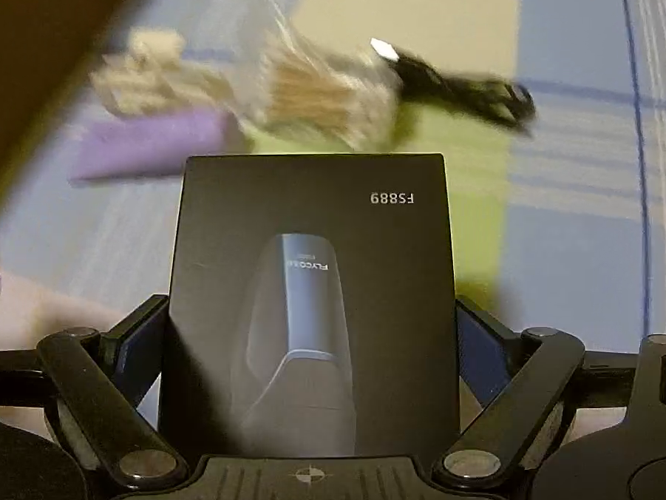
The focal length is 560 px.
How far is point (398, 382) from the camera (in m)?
0.116
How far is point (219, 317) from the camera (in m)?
0.126
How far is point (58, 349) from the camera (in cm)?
8.5
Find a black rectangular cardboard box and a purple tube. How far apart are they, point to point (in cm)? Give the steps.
Black rectangular cardboard box: pixel (312, 339), depth ≈ 12.1 cm
Purple tube: pixel (152, 145), depth ≈ 29.3 cm
Gap across the image ≈ 10.0 cm
Depth gap = 29.3 - 12.1 = 17.2 cm
Distance = sqrt(gap across the image^2 + depth gap^2) = sqrt(10.0^2 + 17.2^2) = 19.9 cm
